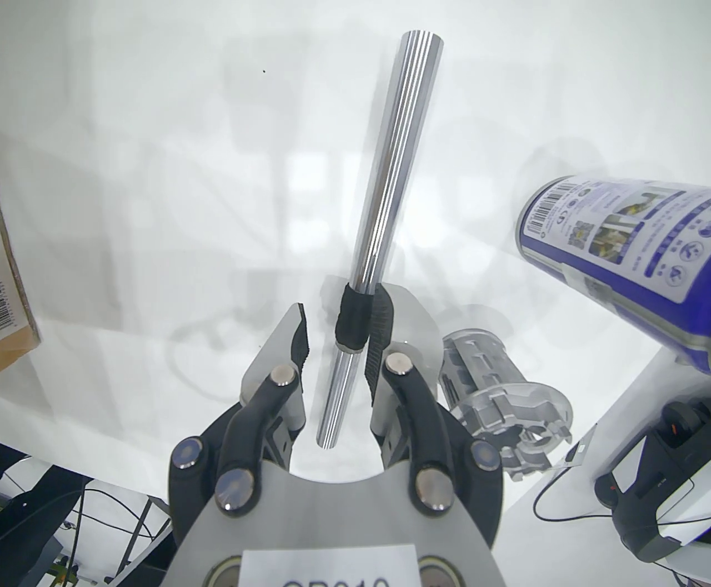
Depth estimate for the spot at pixel (410,318), please. Answer in a sentence.
Answer: The spot at pixel (410,318) appears at a camera distance of 10 cm.
Depth reading at the spot at pixel (478,163)? Answer in a sentence.
Answer: The estimated depth of the spot at pixel (478,163) from the camera is 12 cm.
Can you tell me whether the spot at pixel (540,476) or the spot at pixel (280,122) is closer to the camera? Answer in a sentence.
Answer: The spot at pixel (540,476) and the spot at pixel (280,122) differ in depth, and the closer of them is the spot at pixel (280,122).
